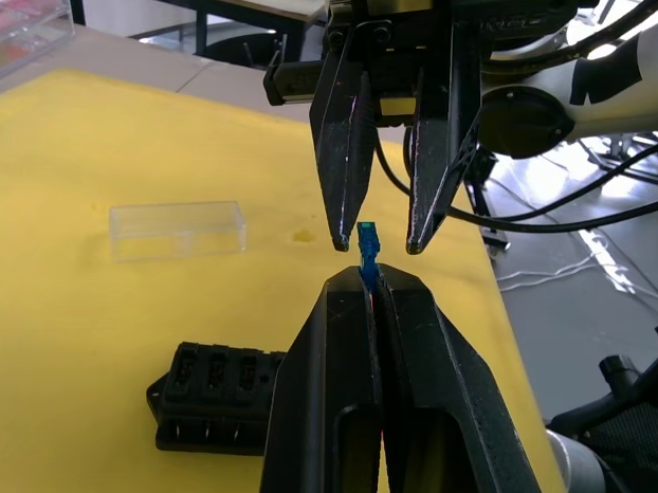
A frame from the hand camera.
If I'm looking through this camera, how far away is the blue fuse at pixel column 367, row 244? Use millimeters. Approx. 89 mm
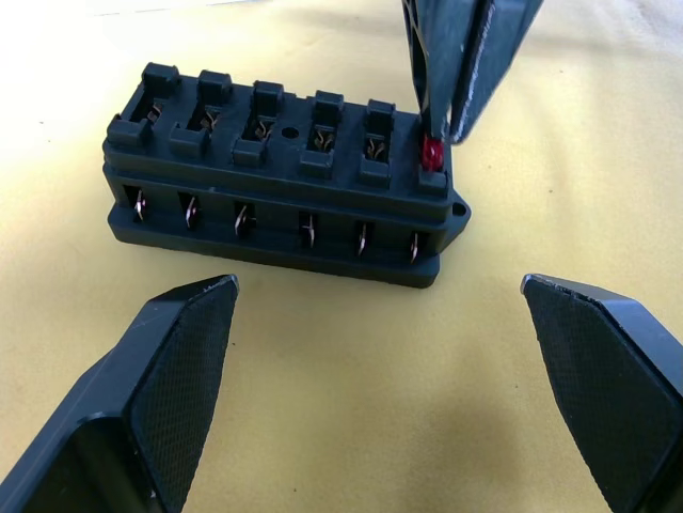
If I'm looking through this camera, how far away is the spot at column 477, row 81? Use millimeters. Approx. 94 mm
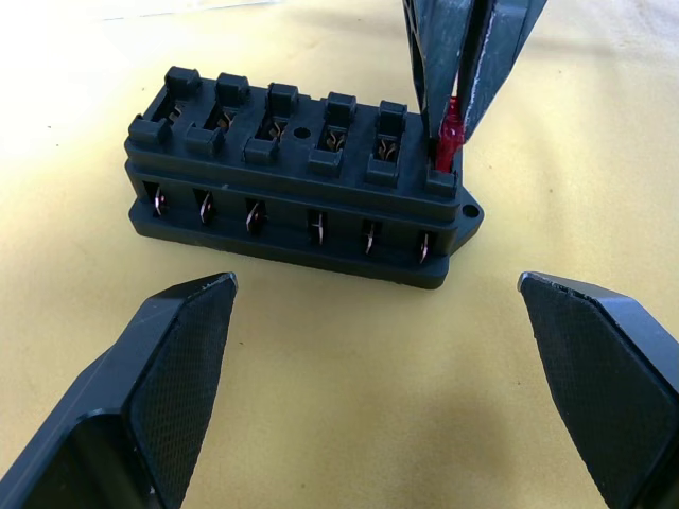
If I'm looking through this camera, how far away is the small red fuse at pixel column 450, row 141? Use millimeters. Approx. 105 mm
